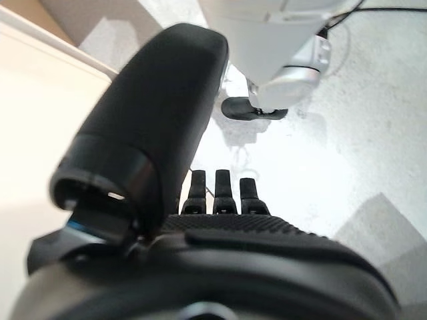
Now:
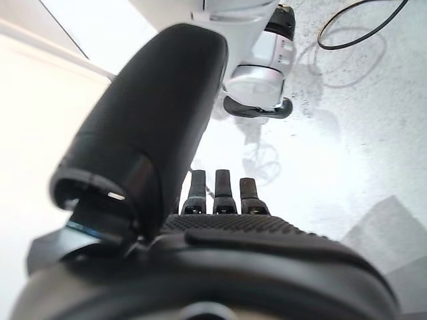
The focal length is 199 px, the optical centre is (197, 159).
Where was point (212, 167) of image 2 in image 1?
[211, 167]
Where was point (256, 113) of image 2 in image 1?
[254, 116]
